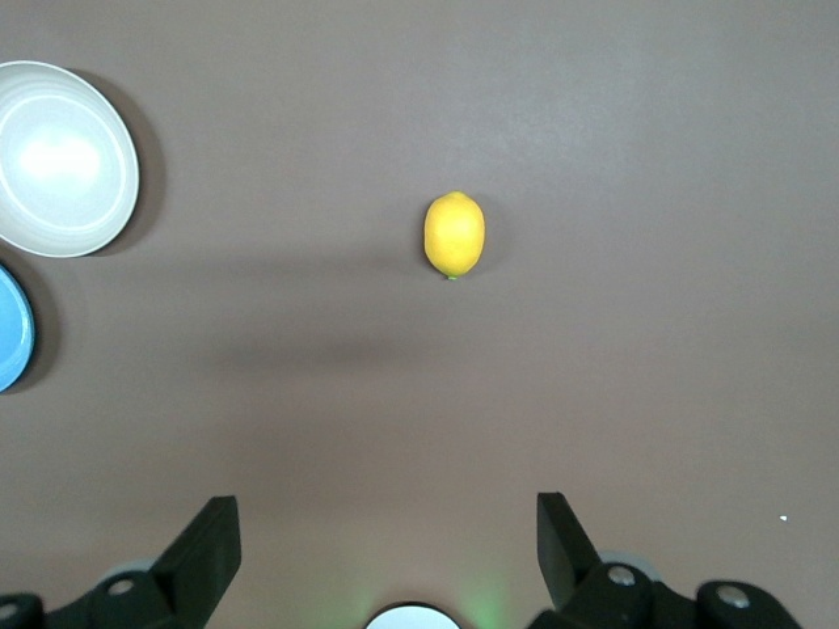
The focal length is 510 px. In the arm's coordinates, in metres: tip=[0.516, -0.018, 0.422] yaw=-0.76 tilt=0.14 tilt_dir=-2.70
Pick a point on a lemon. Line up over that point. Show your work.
Lemon: pixel (455, 229)
Spot straight below the gripper: (427, 279)
Gap right in the image ≈ 0.030 m
Gap up in the image ≈ 0.060 m
Image right, in the arm's axes = (cos(yaw), sin(yaw)) = (cos(-0.76), sin(-0.76)) = (0.725, -0.689)
Image up, in the arm's axes = (-sin(yaw), cos(yaw)) = (0.689, 0.725)
Move = gap right × image right + gap up × image up = 0.030 × (0.725, -0.689) + 0.060 × (0.689, 0.725) = (0.063, 0.023) m
Goal = tip + move = (0.516, -0.018) + (0.063, 0.023) = (0.579, 0.005) m
Distance to move = √(0.063² + 0.023²) = 0.067 m
Lined up to begin with (within 0.02 m)? 0.067 ≥ 0.02, so no
